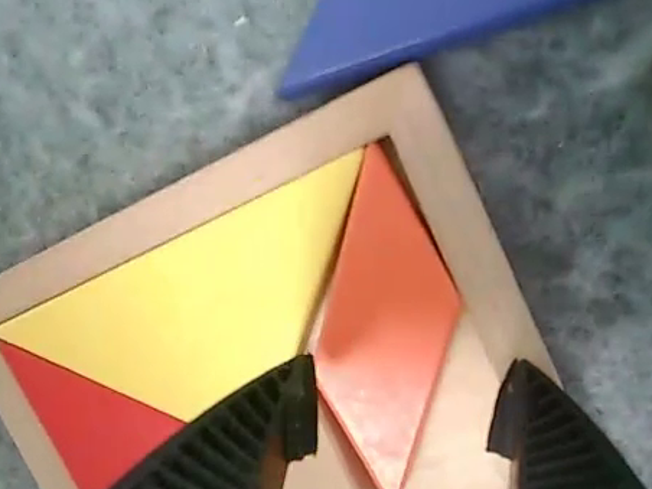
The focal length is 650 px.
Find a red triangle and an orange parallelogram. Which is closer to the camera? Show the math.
Red triangle: at (87, 427), depth ≈ 16.2 cm
Orange parallelogram: at (390, 325), depth ≈ 14.2 cm
Depths: 14.2 < 16.2
Closer to the camera: orange parallelogram
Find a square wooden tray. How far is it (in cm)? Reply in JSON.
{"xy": [181, 192], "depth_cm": 14.5}
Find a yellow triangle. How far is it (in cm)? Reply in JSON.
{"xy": [195, 297], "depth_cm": 15.0}
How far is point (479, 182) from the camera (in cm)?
13.6
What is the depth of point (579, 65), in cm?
12.5
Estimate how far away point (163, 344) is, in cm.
15.4
